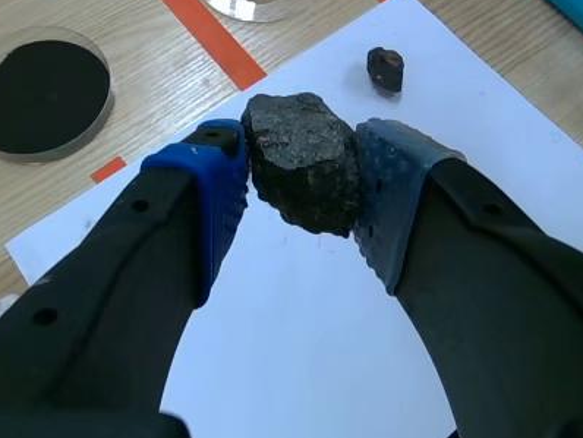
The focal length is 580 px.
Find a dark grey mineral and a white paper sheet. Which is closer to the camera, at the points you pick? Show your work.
Dark grey mineral: at (385, 63), depth ≈ 33.3 cm
White paper sheet: at (305, 388), depth ≈ 27.1 cm
Comparison: 27.1 < 33.3
Answer: white paper sheet
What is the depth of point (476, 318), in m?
0.092
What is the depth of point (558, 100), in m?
0.346
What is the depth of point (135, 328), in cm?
8.7
